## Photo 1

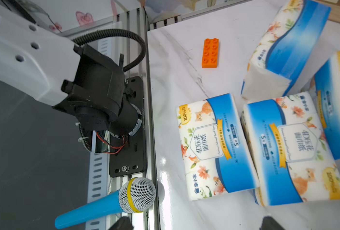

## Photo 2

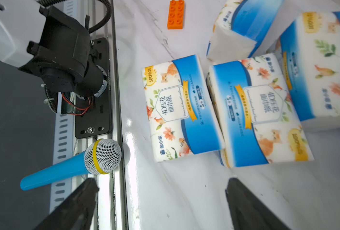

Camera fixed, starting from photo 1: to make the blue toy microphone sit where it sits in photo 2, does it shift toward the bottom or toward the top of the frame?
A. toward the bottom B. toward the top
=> B. toward the top
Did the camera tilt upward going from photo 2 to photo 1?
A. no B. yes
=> B. yes
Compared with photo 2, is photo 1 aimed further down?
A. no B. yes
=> A. no
